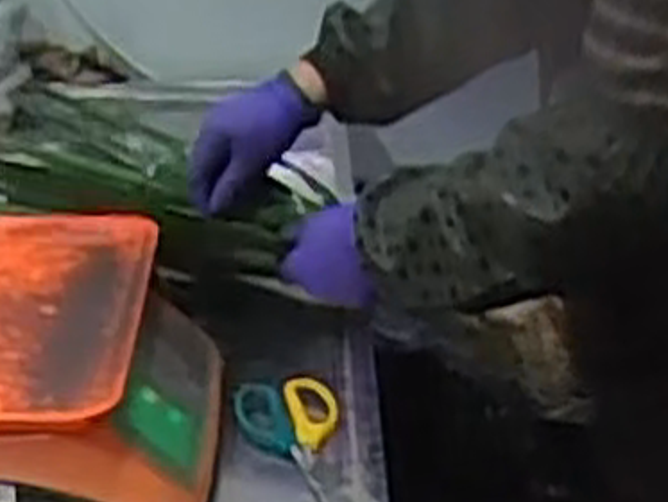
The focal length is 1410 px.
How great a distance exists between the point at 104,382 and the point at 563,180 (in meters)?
0.314

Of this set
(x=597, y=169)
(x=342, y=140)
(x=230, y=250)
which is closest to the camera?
(x=597, y=169)

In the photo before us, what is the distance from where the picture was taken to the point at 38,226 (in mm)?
1083

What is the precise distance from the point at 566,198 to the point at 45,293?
374 mm

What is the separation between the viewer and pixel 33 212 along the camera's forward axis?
1.103 metres

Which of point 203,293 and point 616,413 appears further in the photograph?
point 203,293

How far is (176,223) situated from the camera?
113.3cm

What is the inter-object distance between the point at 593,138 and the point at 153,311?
0.342 metres

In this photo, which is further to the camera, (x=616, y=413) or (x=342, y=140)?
(x=342, y=140)

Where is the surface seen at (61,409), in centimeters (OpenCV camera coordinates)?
(-16.7, 9.7, 85.4)

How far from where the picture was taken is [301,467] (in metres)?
1.002

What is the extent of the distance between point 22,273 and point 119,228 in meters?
0.083

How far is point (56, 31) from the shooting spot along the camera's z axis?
1.510 m

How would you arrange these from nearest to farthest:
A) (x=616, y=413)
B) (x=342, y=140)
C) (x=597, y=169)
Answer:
(x=597, y=169), (x=616, y=413), (x=342, y=140)

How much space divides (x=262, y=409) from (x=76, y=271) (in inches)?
6.77

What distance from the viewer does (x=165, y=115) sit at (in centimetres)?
161.8

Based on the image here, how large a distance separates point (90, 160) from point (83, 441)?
1.127ft

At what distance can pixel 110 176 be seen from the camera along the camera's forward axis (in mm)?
1158

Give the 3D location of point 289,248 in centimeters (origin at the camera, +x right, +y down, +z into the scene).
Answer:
(-3.7, -0.2, 115.7)

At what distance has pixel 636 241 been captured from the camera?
92.6cm

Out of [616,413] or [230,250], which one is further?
[230,250]

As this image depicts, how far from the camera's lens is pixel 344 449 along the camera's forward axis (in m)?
1.021

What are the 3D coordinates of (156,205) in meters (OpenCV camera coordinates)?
(-0.147, -0.038, 1.169)
